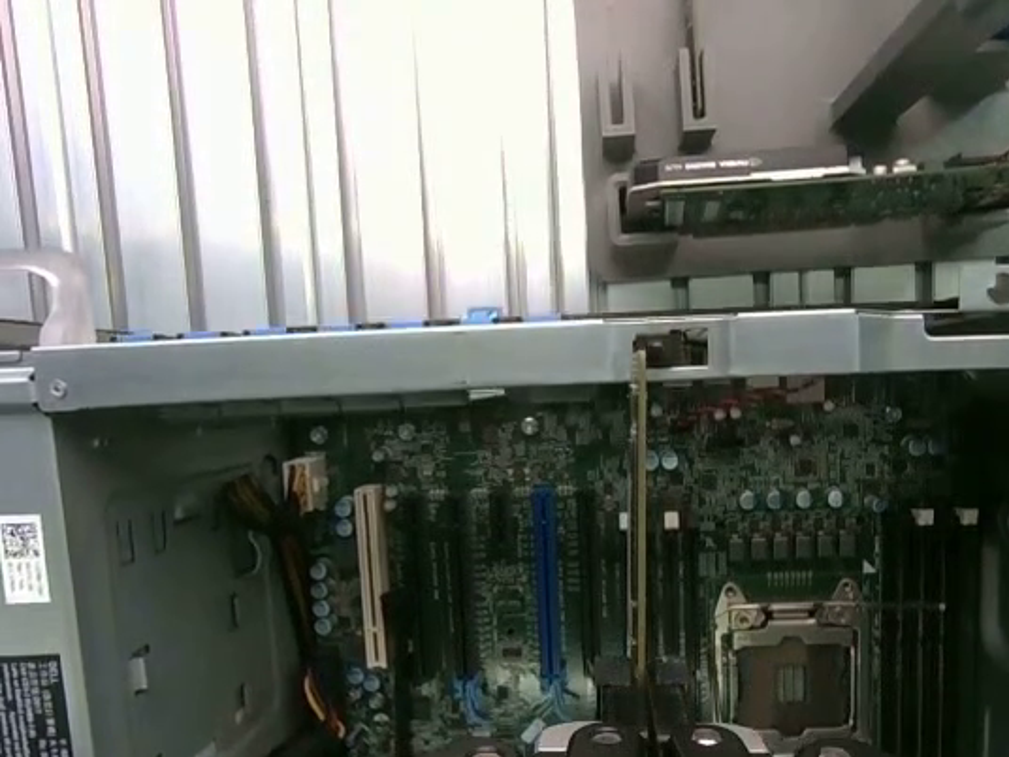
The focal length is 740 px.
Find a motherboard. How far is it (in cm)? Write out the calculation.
Pixel: (471, 528)
Opposite edges: (310, 592), (887, 549)
Size in the image = sqrt((887 - 310)^2 + (592 - 549)^2) = 579 px
Actual size ≈ 27.7 cm
Distance from the camera = focal length * actual size / size in the image = 740 * 27.7 / 579 = 35.4 cm
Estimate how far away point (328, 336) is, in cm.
19.8
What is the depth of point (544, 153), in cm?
35.2
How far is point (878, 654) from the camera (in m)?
0.36
